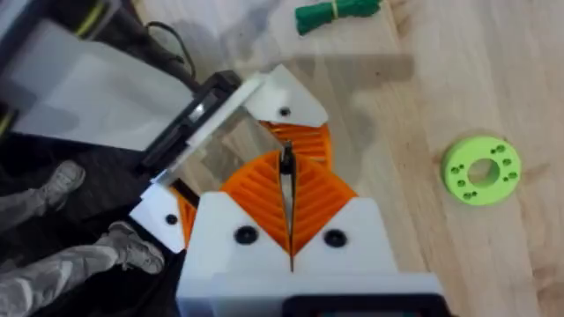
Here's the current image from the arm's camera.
Tell me the width of the lime-green disc in the real world. Tell me briefly.
The lime-green disc: about 0.092m.

What distance separates the lime-green disc from the camera? Tell me briefly.
Around 0.402m.

